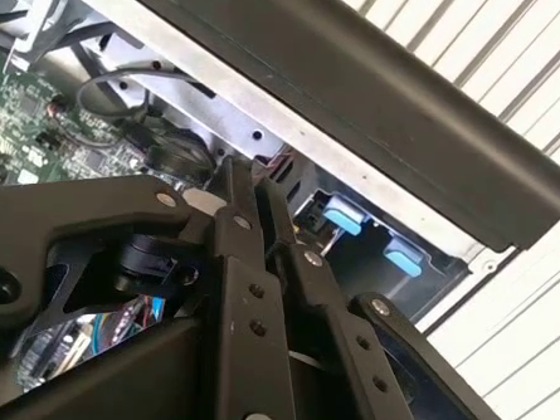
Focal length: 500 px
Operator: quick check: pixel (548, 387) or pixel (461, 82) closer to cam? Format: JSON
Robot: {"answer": "pixel (461, 82)"}
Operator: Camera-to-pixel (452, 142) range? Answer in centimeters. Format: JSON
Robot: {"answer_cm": 18}
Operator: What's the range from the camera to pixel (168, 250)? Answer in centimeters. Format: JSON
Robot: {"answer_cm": 11}
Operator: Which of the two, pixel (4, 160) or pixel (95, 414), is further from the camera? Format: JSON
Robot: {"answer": "pixel (4, 160)"}
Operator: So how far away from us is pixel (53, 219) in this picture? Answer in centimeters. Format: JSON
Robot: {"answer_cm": 8}
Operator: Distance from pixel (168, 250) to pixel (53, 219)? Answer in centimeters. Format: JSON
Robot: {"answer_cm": 3}
